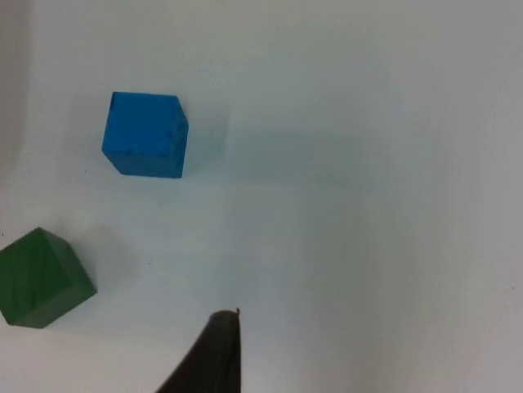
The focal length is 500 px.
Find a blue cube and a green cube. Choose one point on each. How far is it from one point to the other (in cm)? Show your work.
Blue cube: at (146, 133), depth: about 37.0 cm
Green cube: at (38, 277), depth: about 34.2 cm
Difference across the image: about 12.2 cm
Depth difference = 37.0 - 34.2 = 2.8 cm
Straight-line distance = sqrt(difference across the image^2 + depth difference^2) = sqrt(12.2^2 + 2.8^2) = 12.5 cm
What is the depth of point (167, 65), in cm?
44.6
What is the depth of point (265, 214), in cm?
40.2
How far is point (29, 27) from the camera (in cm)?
46.3
